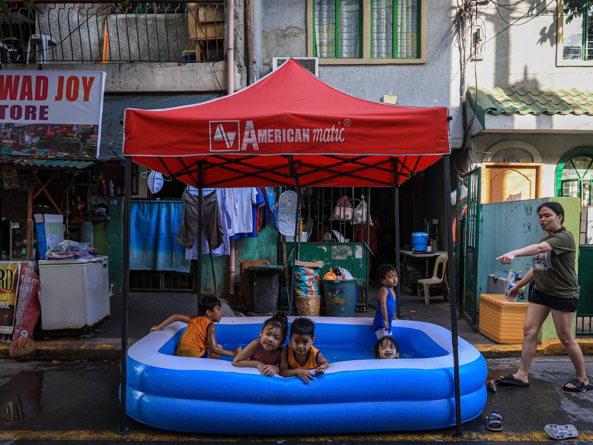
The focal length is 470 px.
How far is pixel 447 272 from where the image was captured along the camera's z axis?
10143mm

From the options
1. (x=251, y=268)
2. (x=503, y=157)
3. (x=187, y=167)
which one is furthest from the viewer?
(x=503, y=157)

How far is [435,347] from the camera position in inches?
213

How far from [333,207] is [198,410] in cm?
715

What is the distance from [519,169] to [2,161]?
9558mm

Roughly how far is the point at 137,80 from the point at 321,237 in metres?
4.88

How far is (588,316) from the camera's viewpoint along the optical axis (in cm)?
739

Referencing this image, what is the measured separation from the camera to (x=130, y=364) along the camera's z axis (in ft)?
14.2

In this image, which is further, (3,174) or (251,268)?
(251,268)

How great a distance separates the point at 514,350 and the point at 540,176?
485 cm

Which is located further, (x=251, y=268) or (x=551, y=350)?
(x=251, y=268)

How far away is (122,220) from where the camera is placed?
30.3 ft

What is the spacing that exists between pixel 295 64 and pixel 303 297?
4284mm

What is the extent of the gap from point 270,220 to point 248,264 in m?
0.99

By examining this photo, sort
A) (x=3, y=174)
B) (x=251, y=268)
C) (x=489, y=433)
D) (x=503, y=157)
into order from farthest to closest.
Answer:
(x=503, y=157), (x=251, y=268), (x=3, y=174), (x=489, y=433)

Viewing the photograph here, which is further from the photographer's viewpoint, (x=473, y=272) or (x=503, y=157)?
(x=503, y=157)

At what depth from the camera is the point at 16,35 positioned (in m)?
9.54

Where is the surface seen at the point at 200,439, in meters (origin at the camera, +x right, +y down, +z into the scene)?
(-0.83, 1.86, 4.05)

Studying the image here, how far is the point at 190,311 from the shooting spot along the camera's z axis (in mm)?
8437

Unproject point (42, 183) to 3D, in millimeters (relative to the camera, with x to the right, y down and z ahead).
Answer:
(-3991, -611, 7309)

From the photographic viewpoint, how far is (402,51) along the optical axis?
1036 centimetres

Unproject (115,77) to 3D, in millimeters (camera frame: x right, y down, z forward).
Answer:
(-3480, -2783, 8974)

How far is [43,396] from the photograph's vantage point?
5.05 metres
